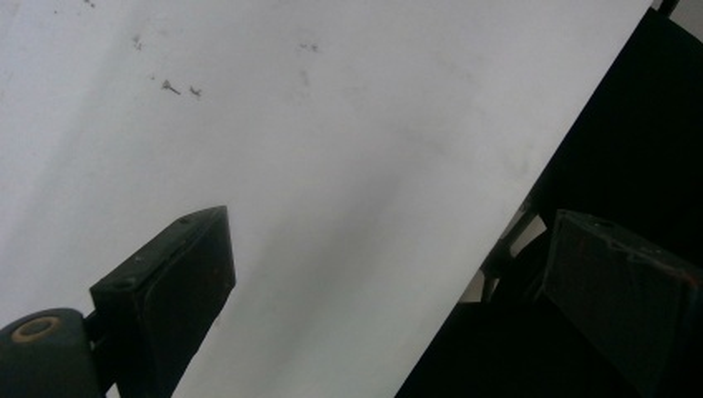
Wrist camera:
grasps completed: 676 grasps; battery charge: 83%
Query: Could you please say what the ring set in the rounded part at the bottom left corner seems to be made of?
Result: The ring seems to be made of a brass-coloured metal.
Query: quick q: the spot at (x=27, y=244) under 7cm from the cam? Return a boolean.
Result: false
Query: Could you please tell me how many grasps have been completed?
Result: So far, 676 grasps have been completed.
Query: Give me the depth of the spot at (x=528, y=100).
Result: approx. 18.9cm
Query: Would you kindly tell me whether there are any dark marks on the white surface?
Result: Yes, there are a few.
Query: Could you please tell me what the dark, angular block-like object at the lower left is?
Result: It appears to be one of the gripper's fingers.
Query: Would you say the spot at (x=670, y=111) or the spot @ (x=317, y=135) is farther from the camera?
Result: the spot at (x=670, y=111)
